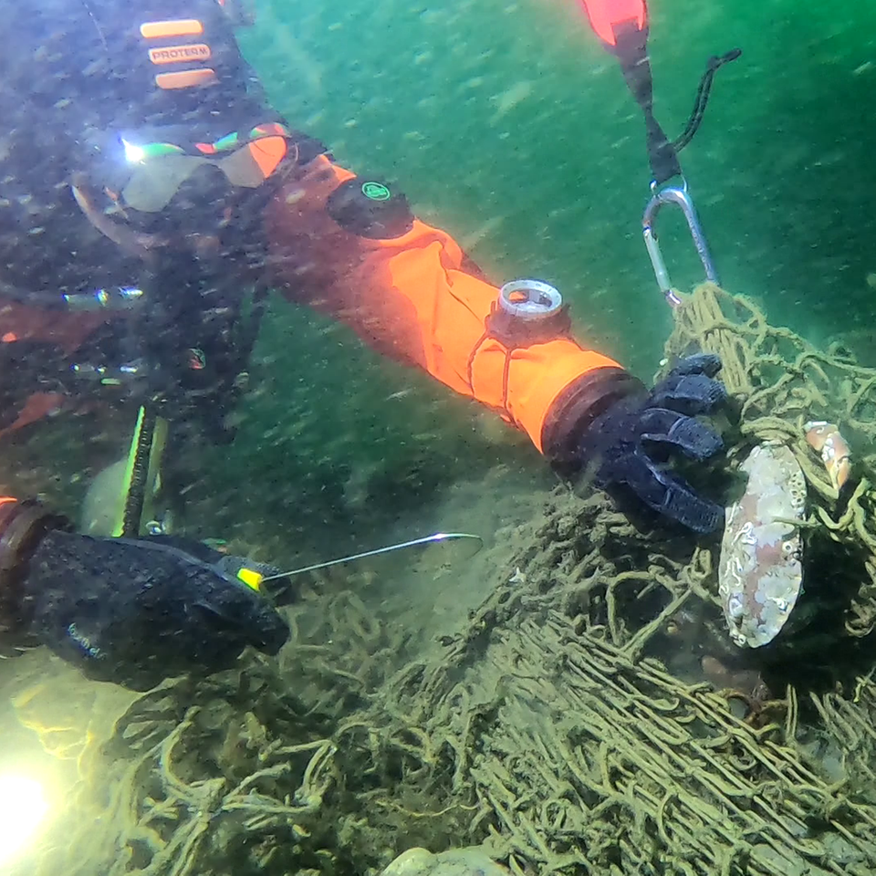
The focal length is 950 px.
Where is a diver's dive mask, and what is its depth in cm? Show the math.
Position in the image: (172, 177)
Edge pixels: (77, 201), (296, 148)
Size in pixels = √((296 - 77)² + (201 - 148)²) = 225 px
True size ≈ 18.4 cm
Depth = focal length × true size / size in pixels = 950 × 18.4 / 225 = 77.7 cm
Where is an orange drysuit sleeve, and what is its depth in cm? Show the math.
Position in the image: (414, 300)
Edge pixels: (272, 202), (557, 399)
Size in pixels = √((557 - 272)² + (399 - 202)²) = 346 px
True size ≈ 31.6 cm
Depth = focal length × true size / size in pixels = 950 × 31.6 / 346 = 86.8 cm
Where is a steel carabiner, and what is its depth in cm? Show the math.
Position in the image: (694, 231)
Edge pixels: (668, 185), (681, 302)
Size in pixels = √((681 - 668)² + (302 - 185)²) = 118 px
True size ≈ 10.1 cm
Depth = focal length × true size / size in pixels = 950 × 10.1 / 118 = 81.3 cm
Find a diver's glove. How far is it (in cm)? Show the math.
Position in the image: (651, 437)
Edge pixels: (624, 373), (690, 528)
Size in pixels = √((690 - 624)² + (528 - 373)²) = 168 px
True size ≈ 11.1 cm
Depth = focal length × true size / size in pixels = 950 × 11.1 / 168 = 62.8 cm
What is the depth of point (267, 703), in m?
0.647
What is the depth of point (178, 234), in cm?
76.9
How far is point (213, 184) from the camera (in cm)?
77.7
